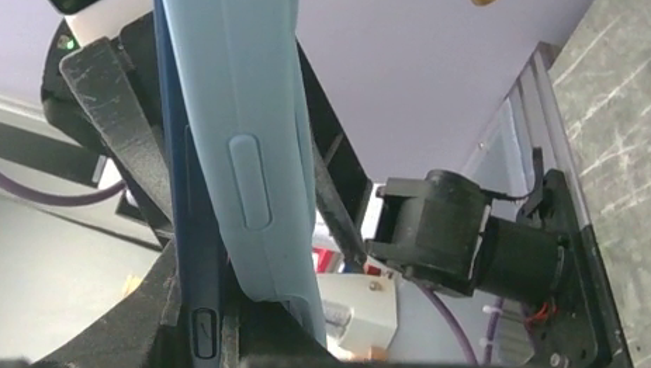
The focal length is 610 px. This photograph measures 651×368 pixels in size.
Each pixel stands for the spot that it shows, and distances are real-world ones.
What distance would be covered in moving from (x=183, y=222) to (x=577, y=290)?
44.7 cm

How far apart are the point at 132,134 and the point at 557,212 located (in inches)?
16.91

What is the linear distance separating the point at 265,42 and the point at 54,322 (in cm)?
329.5

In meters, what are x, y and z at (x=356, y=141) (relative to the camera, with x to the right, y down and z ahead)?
(0.038, -0.058, 0.829)

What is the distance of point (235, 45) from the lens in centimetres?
6.6

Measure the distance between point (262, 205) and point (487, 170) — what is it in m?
0.699

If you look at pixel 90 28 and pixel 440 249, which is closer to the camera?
pixel 90 28

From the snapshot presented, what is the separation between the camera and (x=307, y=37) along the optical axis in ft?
2.402

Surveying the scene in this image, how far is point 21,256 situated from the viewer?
3.158 metres

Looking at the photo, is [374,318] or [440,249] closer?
[440,249]

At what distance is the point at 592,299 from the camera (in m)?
0.465

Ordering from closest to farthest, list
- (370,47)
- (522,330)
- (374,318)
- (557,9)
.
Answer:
(522,330) < (557,9) < (370,47) < (374,318)

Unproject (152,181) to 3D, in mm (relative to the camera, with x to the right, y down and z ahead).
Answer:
(-59, -1, 202)

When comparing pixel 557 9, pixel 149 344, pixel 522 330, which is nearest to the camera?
pixel 149 344

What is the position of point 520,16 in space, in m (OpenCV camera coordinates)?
(0.207, -0.182, 0.689)

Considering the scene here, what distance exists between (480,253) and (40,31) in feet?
2.021

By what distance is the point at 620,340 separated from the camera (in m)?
0.431

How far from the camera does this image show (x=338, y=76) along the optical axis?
763 mm

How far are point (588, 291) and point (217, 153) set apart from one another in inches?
17.76

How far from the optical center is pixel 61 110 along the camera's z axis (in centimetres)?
30.3

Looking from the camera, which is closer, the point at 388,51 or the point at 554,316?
the point at 554,316

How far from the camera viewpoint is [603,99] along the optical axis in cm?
54.9

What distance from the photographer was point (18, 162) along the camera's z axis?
0.966 m
